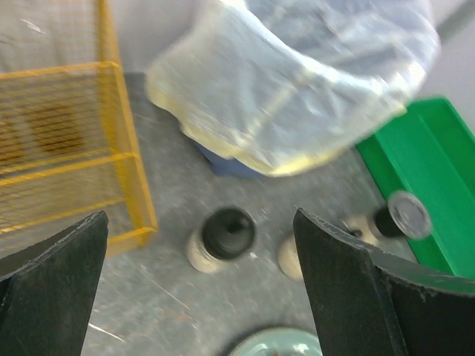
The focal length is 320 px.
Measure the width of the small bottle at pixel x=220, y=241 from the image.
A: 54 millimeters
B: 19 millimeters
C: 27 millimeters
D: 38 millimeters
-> A
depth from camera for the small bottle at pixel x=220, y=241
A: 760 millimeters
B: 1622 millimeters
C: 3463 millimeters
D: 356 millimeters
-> D
